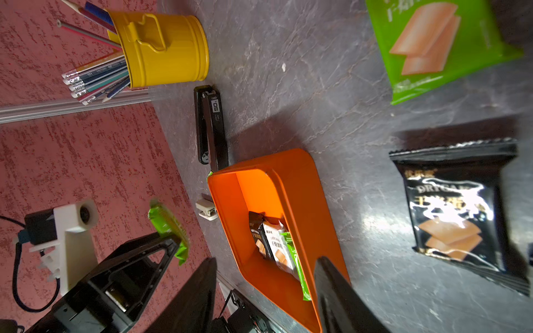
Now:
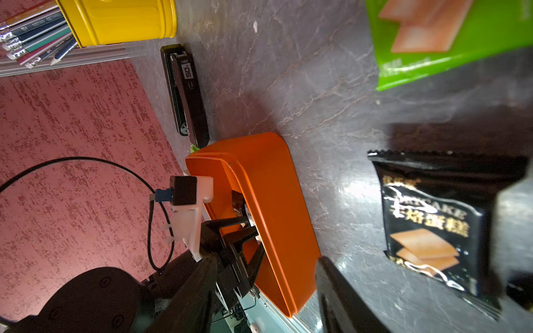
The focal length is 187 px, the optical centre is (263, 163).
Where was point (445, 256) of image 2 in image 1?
[469, 236]
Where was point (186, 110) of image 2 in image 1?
[210, 139]
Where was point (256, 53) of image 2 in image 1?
[283, 86]
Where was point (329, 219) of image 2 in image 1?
[354, 227]
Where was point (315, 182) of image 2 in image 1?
[339, 191]
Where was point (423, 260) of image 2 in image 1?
[451, 245]
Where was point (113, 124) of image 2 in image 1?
[129, 159]
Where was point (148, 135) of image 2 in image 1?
[161, 169]
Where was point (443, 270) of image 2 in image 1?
[470, 250]
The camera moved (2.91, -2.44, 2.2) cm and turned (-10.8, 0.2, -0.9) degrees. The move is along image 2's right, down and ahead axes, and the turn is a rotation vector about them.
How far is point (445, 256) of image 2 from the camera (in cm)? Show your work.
Match in image 1: (469, 236)
Lens distortion: small
Corrected for the turn = (469, 236) rotated by (10.8, -0.2, 0.9) degrees = (456, 201)
Disparity in y = 201 - 256 = -55 px
Pixels from centre = 201 - 163 = 38 px
Depth = (focal length · move down - pixels from centre · move ahead) / disparity = (187 · (-2.44) - 38 · 2.2) / (-55) = (-456.28 - 83.6) / (-55) = -539.88 / (-55) = 9.8 cm
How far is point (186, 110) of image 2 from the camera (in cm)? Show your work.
Match in image 1: (210, 139)
Lens distortion: small
Corrected for the turn = (210, 139) rotated by (10.8, -0.2, 0.9) degrees = (208, 101)
Disparity in x = 208 - 186 = 22 px
Pixels from centre = 208 - 263 = -55 px
Depth = (focal length · move right - pixels from centre · move ahead) / disparity = (187 · 2.91 - (-55) · 2.2) / 22 = (544.17 - (-121)) / 22 = 665.17 / 22 = 30.2 cm
